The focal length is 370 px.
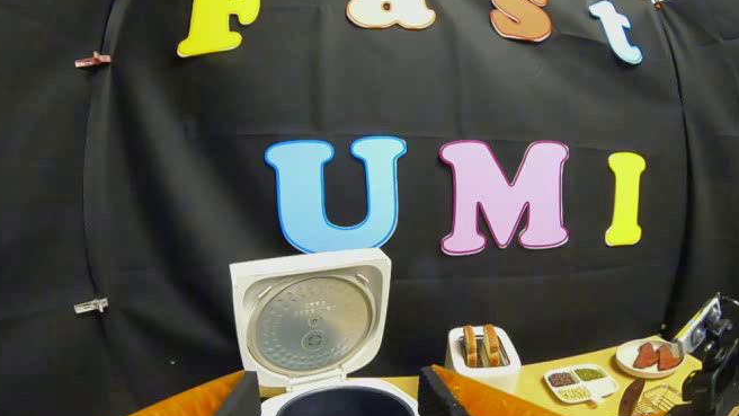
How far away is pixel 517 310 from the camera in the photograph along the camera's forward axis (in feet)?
2.733

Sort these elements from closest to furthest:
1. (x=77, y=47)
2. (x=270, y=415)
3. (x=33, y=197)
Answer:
(x=270, y=415), (x=33, y=197), (x=77, y=47)

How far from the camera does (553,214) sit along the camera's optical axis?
82.8 cm

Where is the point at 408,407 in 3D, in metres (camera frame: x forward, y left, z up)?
(0.456, -0.065, -0.331)

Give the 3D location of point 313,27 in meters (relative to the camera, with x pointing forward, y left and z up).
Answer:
(0.806, 0.130, 0.521)

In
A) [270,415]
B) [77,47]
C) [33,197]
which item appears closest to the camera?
[270,415]

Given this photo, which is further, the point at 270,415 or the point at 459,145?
the point at 459,145

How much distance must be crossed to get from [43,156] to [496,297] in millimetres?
1172

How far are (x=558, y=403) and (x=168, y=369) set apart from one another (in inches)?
38.04

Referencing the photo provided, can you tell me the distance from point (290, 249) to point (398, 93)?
1.616 ft

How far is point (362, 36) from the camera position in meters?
0.816

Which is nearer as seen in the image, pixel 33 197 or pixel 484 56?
pixel 33 197

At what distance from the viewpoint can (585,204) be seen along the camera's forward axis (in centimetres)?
81.8

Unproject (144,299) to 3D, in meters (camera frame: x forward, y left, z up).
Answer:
(0.777, 0.575, -0.274)

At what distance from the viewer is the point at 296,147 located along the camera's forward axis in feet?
2.648

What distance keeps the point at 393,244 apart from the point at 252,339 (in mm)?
443

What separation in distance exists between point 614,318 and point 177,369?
1220mm

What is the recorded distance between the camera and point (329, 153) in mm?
812

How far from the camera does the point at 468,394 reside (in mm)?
117

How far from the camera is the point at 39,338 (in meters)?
0.493

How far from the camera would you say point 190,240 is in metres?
0.788

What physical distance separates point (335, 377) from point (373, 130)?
0.599 metres
